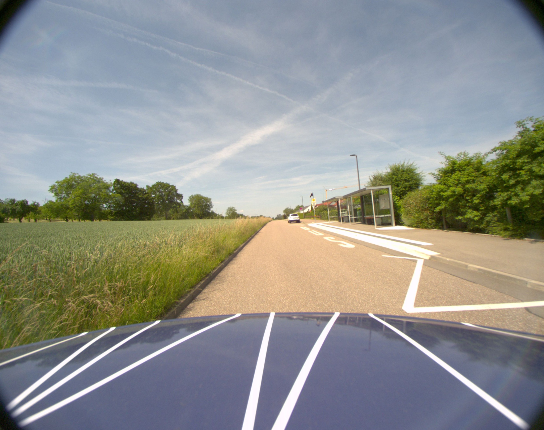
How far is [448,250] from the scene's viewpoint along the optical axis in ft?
19.1

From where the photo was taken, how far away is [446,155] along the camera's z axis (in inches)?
338

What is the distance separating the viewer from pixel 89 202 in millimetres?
47710

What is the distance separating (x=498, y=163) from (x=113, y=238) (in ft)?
43.2

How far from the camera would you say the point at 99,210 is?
158ft

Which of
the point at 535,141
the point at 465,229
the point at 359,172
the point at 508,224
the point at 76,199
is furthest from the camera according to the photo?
the point at 76,199

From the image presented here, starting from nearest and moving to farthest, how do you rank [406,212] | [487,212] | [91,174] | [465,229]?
[487,212] < [465,229] < [406,212] < [91,174]

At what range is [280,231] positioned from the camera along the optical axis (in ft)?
62.8

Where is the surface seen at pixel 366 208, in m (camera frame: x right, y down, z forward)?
(7.63, -0.70, 15.62)

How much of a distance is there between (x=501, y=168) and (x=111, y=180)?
74585 mm

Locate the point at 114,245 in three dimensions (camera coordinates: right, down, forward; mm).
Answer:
(-4756, 848, 5740)

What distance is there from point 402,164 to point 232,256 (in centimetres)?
1322

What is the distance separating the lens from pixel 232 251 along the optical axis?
7.95 metres

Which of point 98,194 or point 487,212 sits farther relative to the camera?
point 98,194

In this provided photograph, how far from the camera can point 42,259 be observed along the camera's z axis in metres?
3.67

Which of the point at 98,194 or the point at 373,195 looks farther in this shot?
the point at 98,194

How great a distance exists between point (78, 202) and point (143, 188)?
16.2 m

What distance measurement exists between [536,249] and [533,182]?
187cm

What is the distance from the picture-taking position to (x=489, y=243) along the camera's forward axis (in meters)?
6.44

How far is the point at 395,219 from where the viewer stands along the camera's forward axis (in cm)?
1232

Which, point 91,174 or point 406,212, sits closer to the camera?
point 406,212

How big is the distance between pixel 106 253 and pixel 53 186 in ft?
225

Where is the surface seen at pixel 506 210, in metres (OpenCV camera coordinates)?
(8.25, -0.24, 6.74)
